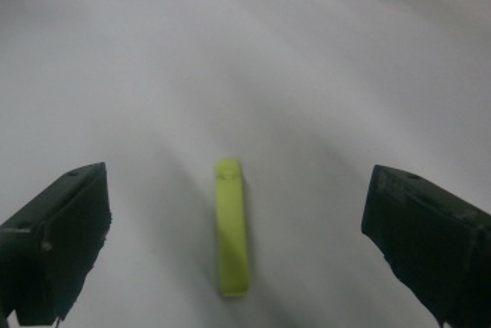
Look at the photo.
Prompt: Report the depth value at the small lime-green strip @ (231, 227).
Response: ~14.8 cm.

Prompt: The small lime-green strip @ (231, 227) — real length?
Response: ~6.7 cm.

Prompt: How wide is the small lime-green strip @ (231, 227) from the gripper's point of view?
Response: ~1.5 cm.

